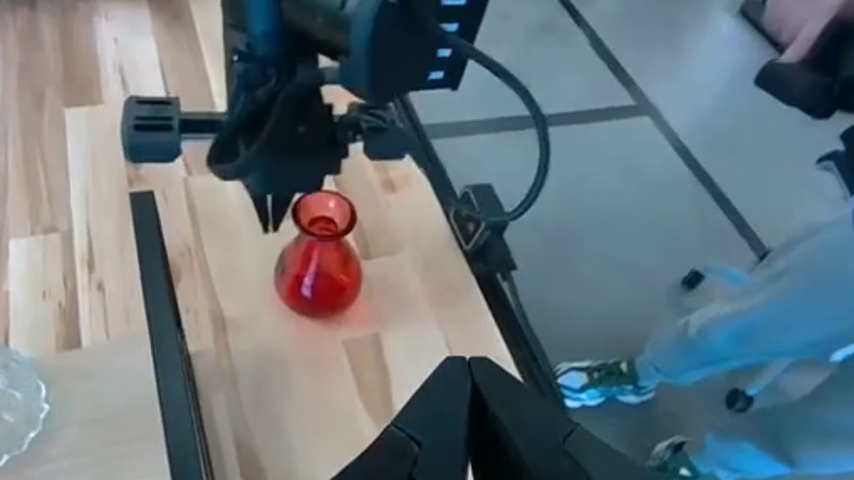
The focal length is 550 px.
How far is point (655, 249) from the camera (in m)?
1.79
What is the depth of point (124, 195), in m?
0.46
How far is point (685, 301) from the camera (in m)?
1.69
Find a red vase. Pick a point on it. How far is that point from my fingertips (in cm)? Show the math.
Where the fingertips would meet: pixel (473, 382), depth ≈ 11.0 cm
Red vase: pixel (316, 272), depth ≈ 40.8 cm
Forward = object depth − fingertip depth = 40.8 − 11.0 = 29.8 cm
Right of the fingertips ≈ -9.0 cm
Down from the fingertips ≈ -3.0 cm
Total distance = √(forward² + right² + down²) = √(29.8² + (-9.0)² + (-3.0)²) = 31.3 cm
